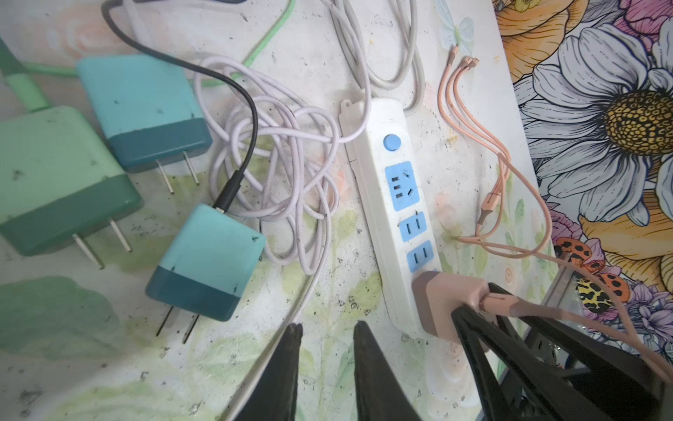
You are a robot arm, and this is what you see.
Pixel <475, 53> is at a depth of 36.5 centimeters.
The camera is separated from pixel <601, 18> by 38.4 centimeters.
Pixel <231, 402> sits 13.7 centimeters from the camera.
